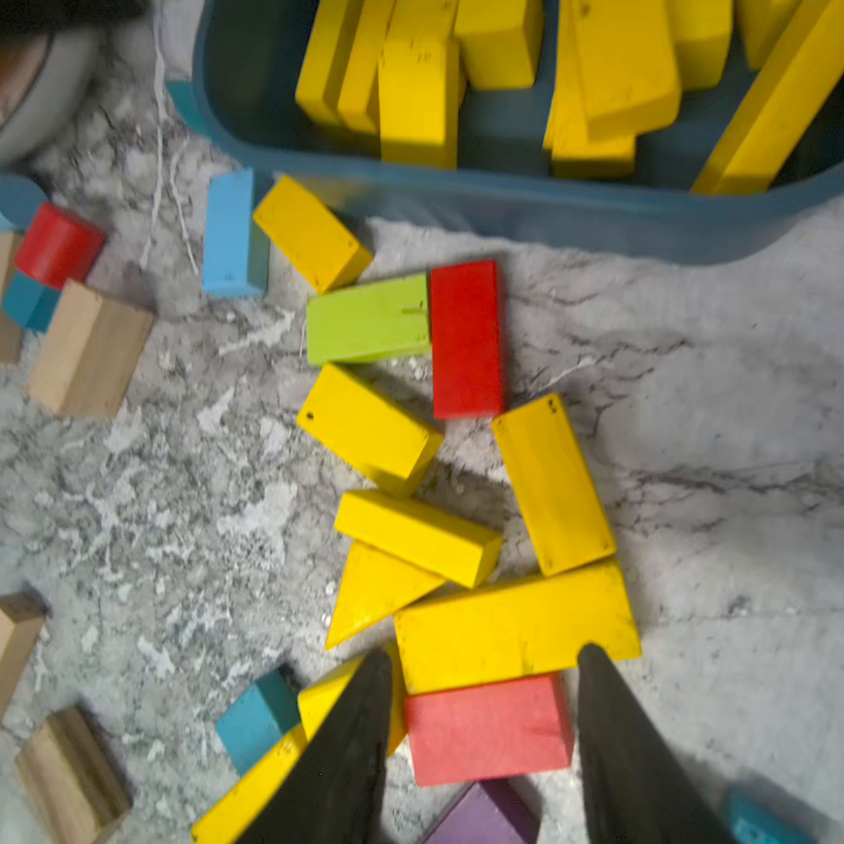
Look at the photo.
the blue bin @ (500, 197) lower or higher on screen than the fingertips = higher
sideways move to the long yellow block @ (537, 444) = right: 1.9 cm
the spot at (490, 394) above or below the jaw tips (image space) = above
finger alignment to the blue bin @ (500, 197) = right: 0.3 cm, up: 7.7 cm
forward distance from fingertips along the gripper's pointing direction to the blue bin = 9.4 cm
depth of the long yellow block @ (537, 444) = 18.3 cm
